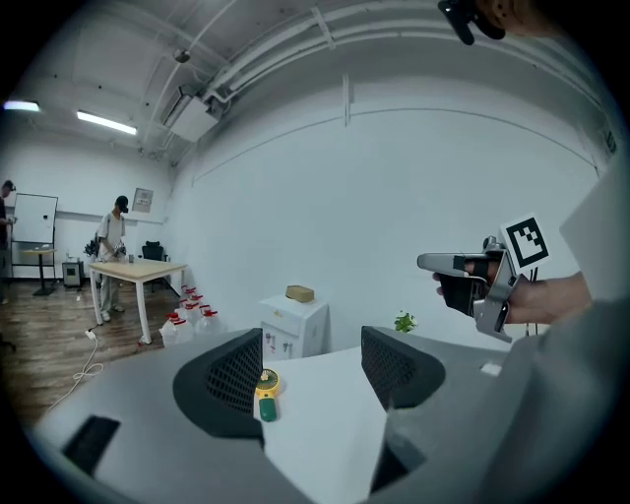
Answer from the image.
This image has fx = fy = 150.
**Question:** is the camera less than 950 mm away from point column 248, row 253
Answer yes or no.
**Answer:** No

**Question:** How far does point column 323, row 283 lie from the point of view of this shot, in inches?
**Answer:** 36 in.

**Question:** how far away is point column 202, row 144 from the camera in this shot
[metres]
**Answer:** The camera is 2.11 m from point column 202, row 144.

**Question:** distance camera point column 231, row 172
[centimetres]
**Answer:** Roughly 146 cm.

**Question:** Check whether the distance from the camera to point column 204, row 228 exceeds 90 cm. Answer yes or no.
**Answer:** Yes

